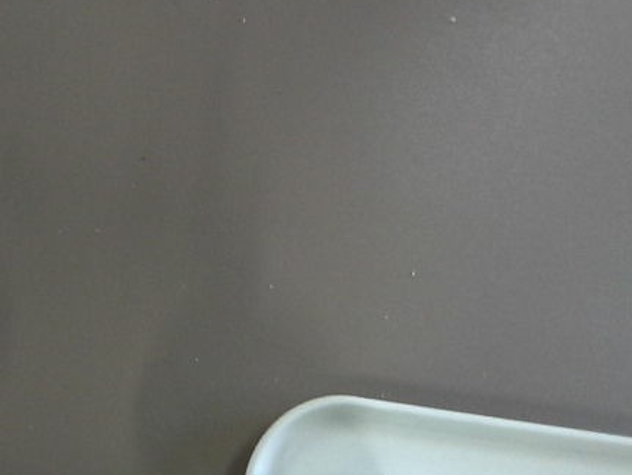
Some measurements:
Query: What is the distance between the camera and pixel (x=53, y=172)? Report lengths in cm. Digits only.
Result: 24.8
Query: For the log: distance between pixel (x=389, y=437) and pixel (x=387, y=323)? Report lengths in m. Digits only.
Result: 0.043
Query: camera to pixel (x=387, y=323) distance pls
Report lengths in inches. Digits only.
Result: 10.5
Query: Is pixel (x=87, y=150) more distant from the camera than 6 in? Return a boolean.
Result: true
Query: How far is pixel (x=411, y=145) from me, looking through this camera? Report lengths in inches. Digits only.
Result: 11.0
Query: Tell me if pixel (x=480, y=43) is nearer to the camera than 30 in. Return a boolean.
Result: true
